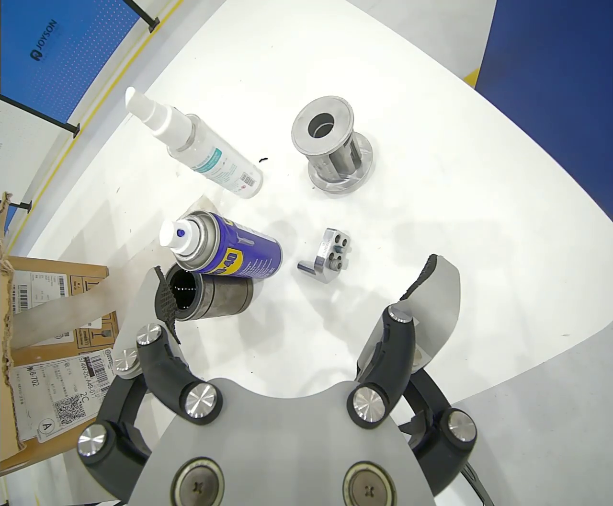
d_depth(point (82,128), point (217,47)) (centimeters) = 186.1
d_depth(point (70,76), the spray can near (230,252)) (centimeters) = 180.6
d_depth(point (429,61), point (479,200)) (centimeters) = 2.8
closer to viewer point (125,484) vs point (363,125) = point (125,484)
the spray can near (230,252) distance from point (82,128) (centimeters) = 320.6
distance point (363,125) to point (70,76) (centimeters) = 323.5
